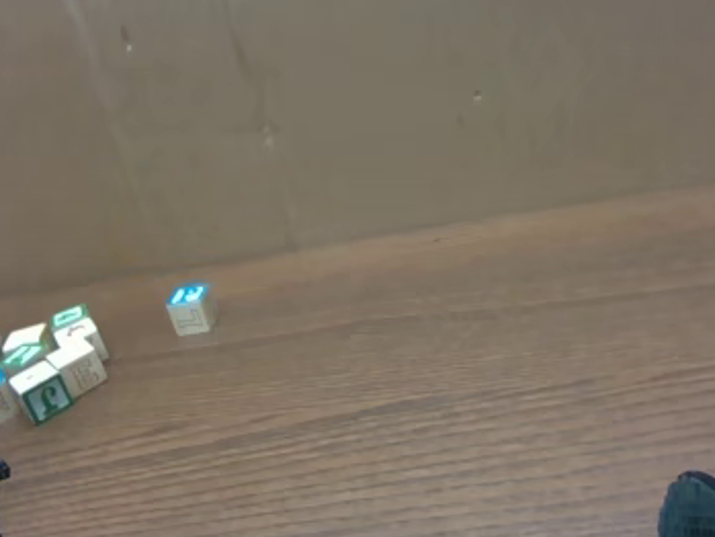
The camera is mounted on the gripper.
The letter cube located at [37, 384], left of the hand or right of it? Left
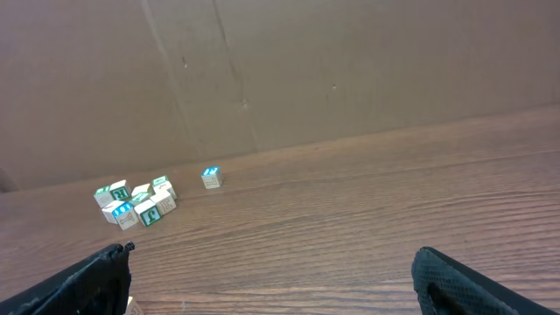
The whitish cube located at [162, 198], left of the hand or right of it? Left
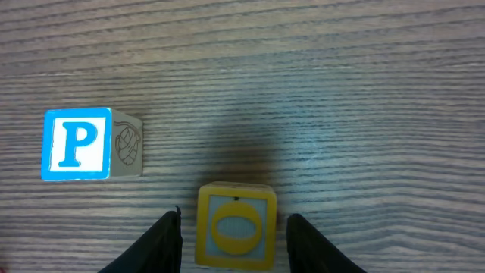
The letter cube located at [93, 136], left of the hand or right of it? Left
